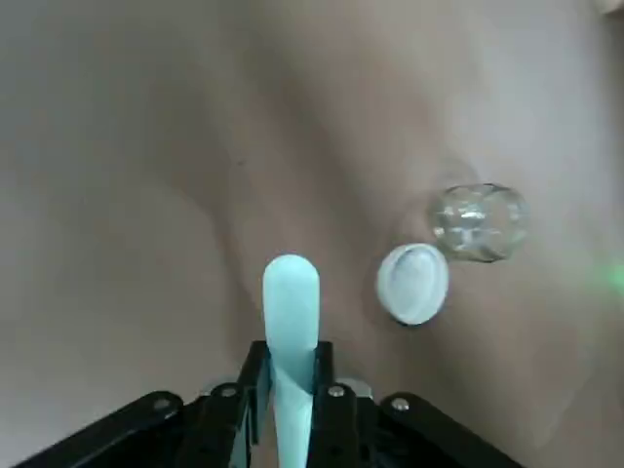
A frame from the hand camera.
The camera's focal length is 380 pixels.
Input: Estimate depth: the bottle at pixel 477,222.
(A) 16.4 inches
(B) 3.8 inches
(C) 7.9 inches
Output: (A)
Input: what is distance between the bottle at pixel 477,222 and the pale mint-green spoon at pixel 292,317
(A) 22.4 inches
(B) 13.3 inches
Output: (B)
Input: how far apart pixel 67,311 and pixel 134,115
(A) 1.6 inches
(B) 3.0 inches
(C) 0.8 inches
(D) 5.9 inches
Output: (D)
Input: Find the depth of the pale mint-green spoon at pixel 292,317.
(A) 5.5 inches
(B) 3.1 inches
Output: (A)
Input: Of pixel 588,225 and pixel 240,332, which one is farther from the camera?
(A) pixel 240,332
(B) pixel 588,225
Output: (B)
